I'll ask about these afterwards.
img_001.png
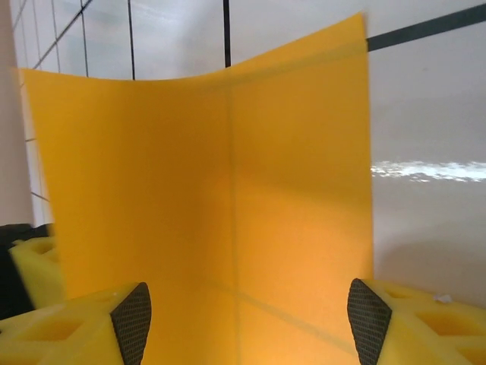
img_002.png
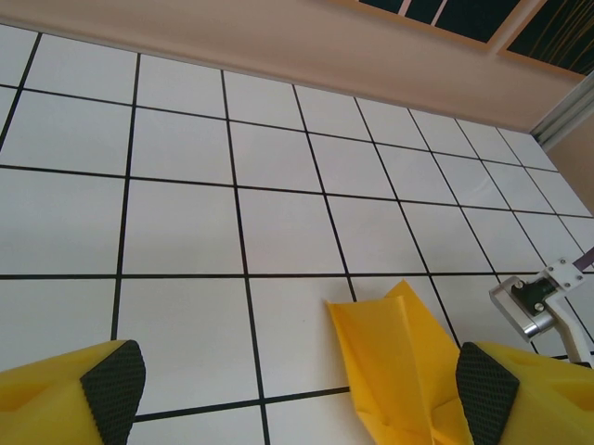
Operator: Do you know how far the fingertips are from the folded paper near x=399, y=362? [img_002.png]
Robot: ~18.8 cm
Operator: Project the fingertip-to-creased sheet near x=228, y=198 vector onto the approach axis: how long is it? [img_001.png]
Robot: ~5.6 cm
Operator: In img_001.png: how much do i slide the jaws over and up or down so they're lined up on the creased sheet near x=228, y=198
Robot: left: 0.9 cm, up: 0.4 cm
